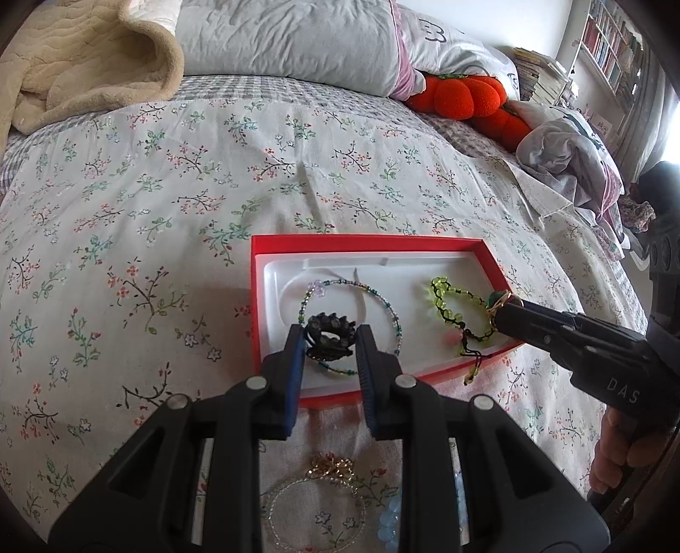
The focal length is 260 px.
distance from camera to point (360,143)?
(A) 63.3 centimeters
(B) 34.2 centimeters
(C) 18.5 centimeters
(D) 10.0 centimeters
(B)
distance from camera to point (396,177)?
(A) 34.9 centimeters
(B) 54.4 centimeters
(A)
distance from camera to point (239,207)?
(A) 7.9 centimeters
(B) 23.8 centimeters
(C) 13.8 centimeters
(B)
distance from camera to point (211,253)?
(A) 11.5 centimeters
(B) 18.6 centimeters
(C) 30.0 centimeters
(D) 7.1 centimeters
(B)
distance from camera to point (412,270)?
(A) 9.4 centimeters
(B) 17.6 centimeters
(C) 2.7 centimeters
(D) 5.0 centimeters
(B)
